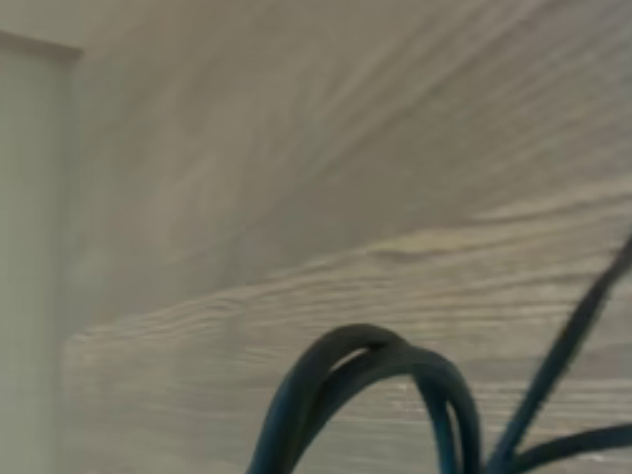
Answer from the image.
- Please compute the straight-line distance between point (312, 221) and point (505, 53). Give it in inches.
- Looks like 7.1 in.
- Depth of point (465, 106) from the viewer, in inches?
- 17.1 in or so.
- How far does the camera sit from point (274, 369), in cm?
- That's 56.4 cm.
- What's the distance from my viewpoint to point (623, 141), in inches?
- Close to 13.8 in.
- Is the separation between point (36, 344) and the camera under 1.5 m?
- Yes
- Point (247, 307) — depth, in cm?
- It's about 61.1 cm away.
